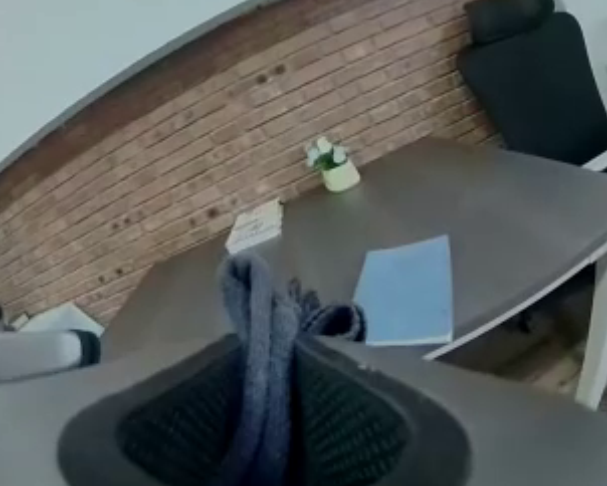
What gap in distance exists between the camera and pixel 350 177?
3.111ft

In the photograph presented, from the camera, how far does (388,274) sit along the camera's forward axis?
1.633ft

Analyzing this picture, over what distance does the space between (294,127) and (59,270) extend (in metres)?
1.217

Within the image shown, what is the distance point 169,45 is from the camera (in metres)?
0.746

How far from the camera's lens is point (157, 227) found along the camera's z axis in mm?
1098

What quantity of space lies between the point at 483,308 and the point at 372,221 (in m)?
0.364

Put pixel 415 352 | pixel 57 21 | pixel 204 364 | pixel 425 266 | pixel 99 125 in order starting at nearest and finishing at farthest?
pixel 204 364
pixel 415 352
pixel 425 266
pixel 57 21
pixel 99 125

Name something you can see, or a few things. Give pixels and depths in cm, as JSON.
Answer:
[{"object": "cloth", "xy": [266, 372], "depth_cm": 10.3}]

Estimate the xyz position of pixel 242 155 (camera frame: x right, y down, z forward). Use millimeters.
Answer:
(-216, -308, 1024)

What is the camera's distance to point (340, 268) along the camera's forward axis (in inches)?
23.43

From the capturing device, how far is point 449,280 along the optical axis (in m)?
0.418

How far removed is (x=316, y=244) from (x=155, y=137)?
714 millimetres

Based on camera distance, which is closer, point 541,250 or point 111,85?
point 541,250

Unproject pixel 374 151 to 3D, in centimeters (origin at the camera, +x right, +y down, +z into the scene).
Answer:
(26.5, -32.7, 106.2)

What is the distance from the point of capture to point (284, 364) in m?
0.106

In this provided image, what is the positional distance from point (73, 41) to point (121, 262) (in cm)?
86.9

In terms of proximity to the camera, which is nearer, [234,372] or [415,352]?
[234,372]

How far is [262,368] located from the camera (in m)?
0.103
